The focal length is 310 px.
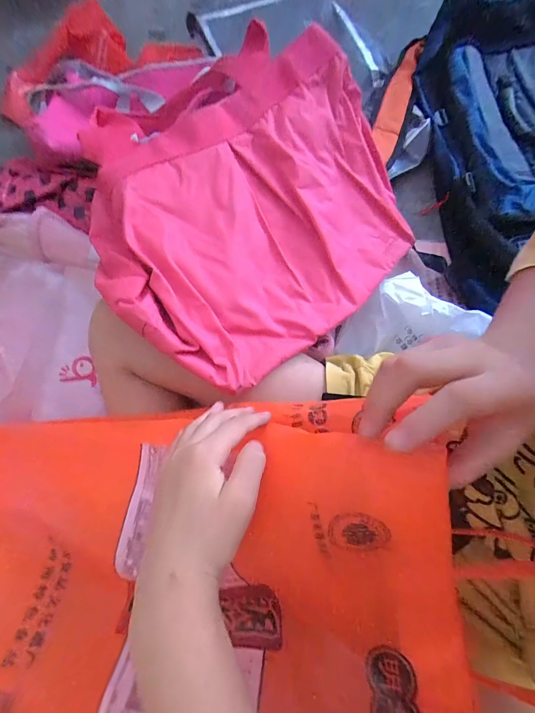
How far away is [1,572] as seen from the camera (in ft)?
1.017

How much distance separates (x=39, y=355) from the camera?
0.395 metres

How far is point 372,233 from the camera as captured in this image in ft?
1.369

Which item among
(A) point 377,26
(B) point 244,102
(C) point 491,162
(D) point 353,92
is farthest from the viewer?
(A) point 377,26

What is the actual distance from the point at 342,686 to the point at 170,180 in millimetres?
450

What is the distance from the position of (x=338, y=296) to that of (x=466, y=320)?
0.178 metres

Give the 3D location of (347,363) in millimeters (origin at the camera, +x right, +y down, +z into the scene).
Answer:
(98, 8, 383)

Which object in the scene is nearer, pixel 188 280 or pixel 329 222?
pixel 188 280

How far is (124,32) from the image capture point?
2.440 ft

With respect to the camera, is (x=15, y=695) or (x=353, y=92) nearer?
(x=15, y=695)

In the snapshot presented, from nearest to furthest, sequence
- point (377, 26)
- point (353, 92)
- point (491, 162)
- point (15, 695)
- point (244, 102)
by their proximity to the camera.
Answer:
point (15, 695) → point (244, 102) → point (353, 92) → point (491, 162) → point (377, 26)

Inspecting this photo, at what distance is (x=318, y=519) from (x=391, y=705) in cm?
14.9

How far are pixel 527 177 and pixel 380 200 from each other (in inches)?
10.73

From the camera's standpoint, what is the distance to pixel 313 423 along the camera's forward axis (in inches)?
10.53

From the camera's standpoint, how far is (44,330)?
1.314 feet

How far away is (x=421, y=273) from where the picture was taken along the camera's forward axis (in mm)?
487

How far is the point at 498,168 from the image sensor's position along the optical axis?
492mm

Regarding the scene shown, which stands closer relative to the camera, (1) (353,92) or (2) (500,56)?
(1) (353,92)

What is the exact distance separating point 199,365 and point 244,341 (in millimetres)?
57

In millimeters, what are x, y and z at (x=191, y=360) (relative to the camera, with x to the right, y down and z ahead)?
(-72, 4, 294)

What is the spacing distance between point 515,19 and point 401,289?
0.513 metres

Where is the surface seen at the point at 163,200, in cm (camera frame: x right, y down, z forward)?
(-10.6, -15.9, 31.6)

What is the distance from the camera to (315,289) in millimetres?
370
